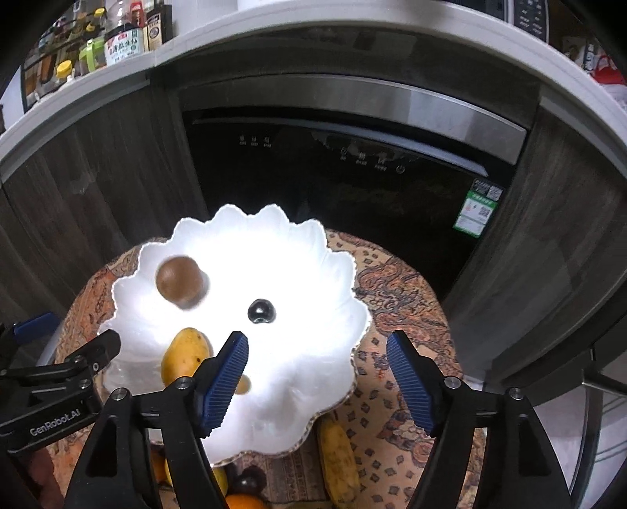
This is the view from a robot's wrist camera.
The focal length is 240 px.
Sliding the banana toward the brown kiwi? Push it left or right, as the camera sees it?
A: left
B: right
A: left

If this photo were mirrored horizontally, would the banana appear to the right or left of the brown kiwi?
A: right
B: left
B: left

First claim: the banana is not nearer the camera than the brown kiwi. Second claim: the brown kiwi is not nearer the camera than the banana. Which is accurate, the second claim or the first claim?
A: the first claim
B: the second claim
B: the second claim

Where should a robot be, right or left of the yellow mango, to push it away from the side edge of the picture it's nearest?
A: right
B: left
B: left

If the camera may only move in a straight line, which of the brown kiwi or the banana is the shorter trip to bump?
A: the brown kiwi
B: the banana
B: the banana

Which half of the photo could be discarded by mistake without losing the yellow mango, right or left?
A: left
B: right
B: right

